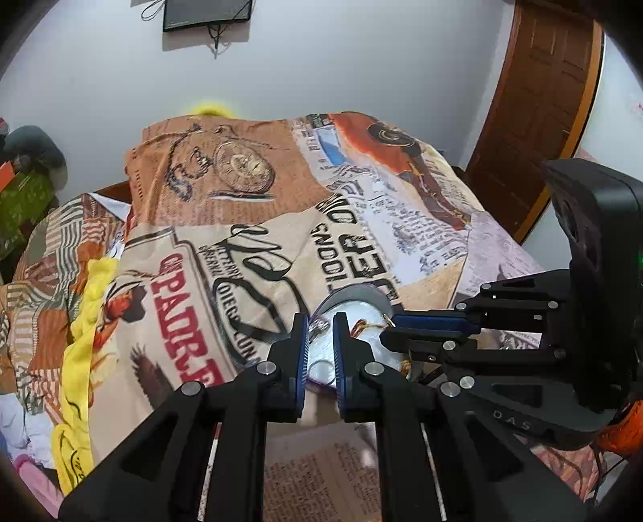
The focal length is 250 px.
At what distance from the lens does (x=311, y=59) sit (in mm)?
961

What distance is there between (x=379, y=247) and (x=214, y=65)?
1.19 m

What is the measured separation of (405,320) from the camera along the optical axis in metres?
0.15

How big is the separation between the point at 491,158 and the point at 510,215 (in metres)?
0.50

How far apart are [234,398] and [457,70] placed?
6.764 feet

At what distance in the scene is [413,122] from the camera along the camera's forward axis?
146.5 centimetres

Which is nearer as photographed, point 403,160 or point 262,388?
point 262,388

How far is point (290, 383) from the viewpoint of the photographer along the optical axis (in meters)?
0.08

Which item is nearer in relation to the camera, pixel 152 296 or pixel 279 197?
pixel 152 296

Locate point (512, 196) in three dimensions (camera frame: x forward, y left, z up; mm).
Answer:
(1472, -1494, 487)

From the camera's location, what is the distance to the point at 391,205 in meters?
0.35

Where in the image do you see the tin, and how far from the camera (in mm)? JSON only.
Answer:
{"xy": [361, 296], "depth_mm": 214}

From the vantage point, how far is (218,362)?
0.575ft

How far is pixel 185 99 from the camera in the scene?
2.879ft

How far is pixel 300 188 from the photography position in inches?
18.85

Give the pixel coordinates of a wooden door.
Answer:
[542,100]

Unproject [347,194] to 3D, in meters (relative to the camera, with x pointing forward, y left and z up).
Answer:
(0.353, -0.038, 0.095)

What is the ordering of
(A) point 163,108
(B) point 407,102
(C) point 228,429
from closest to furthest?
(C) point 228,429, (A) point 163,108, (B) point 407,102

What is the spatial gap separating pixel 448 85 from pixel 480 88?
416 millimetres
